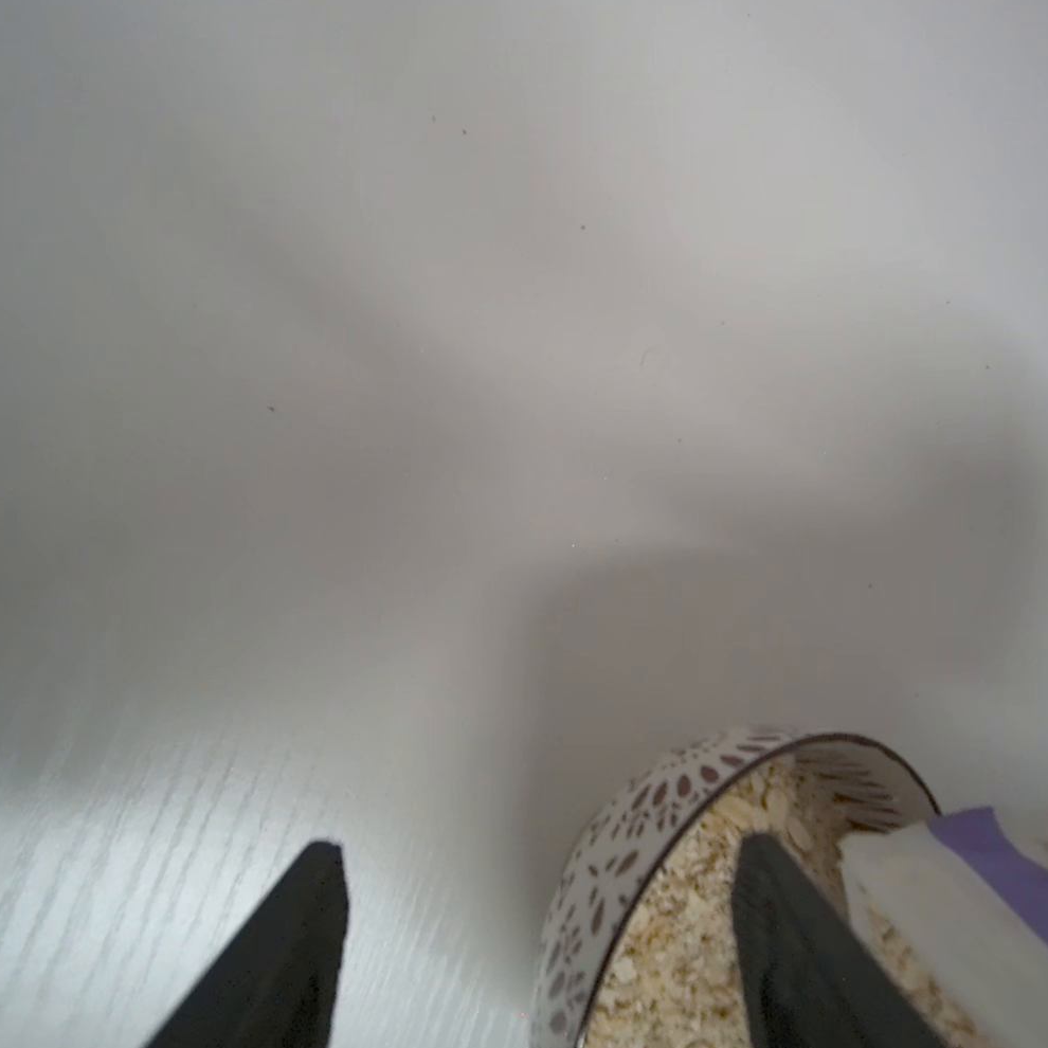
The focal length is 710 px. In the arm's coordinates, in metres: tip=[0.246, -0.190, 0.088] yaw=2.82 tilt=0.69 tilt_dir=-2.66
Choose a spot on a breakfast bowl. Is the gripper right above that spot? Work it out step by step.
Breakfast bowl: pixel (637, 977)
Spot straight below the gripper: (383, 692)
Offset right in the image ~ 0.045 m
Offset up in the image ~ -0.057 m
Image right, in the arm's axes = (cos(yaw), sin(yaw)) = (cos(2.82), sin(2.82)) = (-0.949, 0.316)
Image up, in the arm's axes = (-sin(yaw), cos(yaw)) = (-0.316, -0.949)
Move = offset right * image right + offset up * image up = 0.045 * (-0.949, 0.316) + (-0.057) * (-0.316, -0.949) = (-0.025, 0.068) m
New position = tip + move = (0.246, -0.190) + (-0.025, 0.068) = (0.221, -0.122) m
Distance to move = sqrt((-0.025)**2 + 0.068**2) = 0.072 m
Lined up (within 0.02 m)? 0.072 >= 0.02, so no
